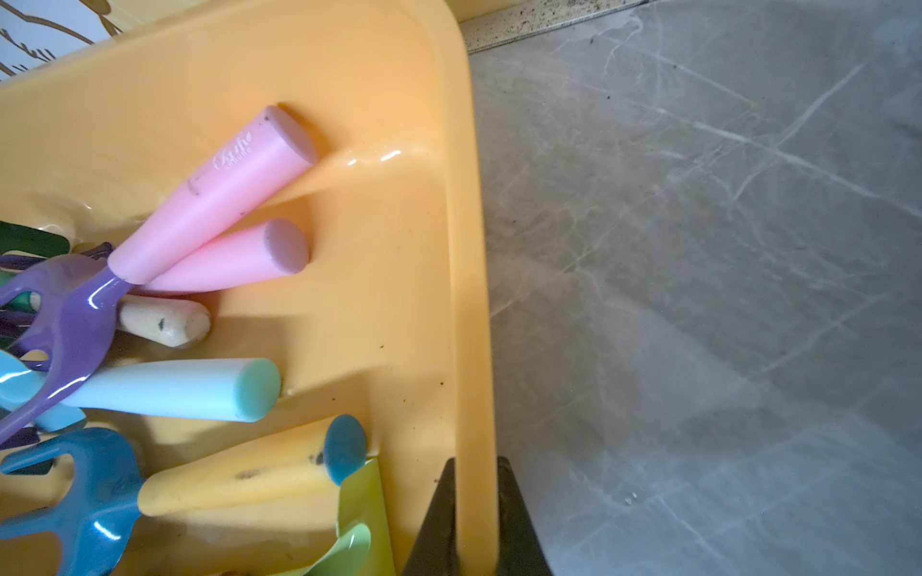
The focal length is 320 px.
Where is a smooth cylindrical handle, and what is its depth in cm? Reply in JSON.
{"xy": [299, 461], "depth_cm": 12.2}
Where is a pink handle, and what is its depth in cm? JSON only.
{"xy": [270, 152], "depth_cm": 12.2}
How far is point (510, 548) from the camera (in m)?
0.062
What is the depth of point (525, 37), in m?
0.162
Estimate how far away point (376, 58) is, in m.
0.111
